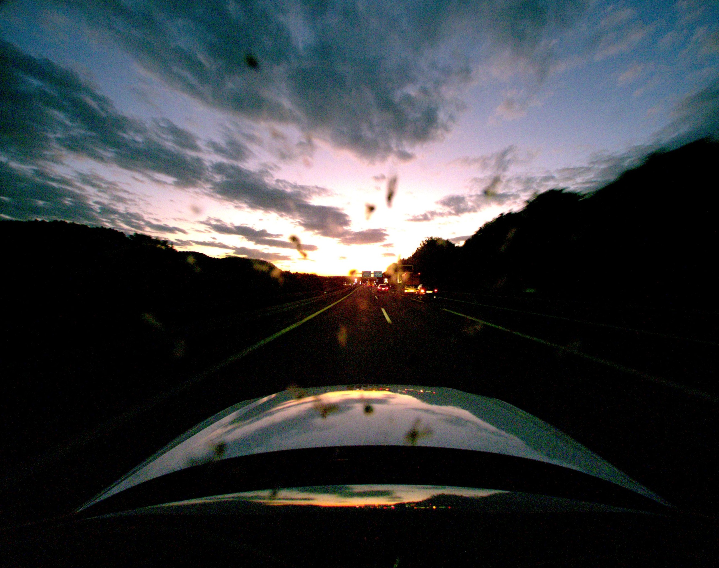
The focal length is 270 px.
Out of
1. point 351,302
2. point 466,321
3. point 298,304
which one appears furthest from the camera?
point 351,302

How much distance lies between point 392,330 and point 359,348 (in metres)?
2.55

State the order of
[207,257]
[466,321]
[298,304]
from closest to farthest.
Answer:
[207,257] → [466,321] → [298,304]

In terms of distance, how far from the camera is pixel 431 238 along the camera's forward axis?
77.1m

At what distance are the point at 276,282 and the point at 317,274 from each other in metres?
8.05

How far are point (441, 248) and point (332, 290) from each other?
1927 inches

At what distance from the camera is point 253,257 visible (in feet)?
38.0

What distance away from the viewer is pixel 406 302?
2202 cm

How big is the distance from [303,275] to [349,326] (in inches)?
456

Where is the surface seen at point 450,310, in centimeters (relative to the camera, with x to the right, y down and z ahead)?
(493, 157, 1535)

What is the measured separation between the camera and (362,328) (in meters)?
9.44

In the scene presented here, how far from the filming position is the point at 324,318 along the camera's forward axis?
12.4m

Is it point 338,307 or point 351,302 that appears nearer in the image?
point 338,307

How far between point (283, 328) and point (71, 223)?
110 m

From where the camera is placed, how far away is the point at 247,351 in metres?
6.33

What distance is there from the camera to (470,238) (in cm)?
5524

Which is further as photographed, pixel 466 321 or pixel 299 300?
pixel 299 300

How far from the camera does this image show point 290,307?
12.5 m

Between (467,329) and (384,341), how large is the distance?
3.28 m

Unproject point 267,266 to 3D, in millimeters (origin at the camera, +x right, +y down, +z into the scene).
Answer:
(-4317, -722, 11988)

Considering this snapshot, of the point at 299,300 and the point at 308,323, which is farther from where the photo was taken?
the point at 299,300

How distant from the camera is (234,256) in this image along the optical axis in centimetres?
1087

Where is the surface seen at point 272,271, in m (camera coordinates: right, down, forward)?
(-4.09, -0.46, 11.92)
